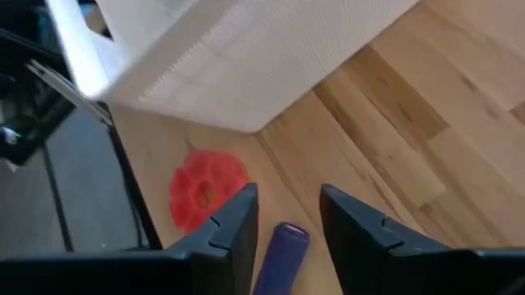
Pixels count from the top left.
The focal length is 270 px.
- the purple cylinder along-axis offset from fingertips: 147 mm.
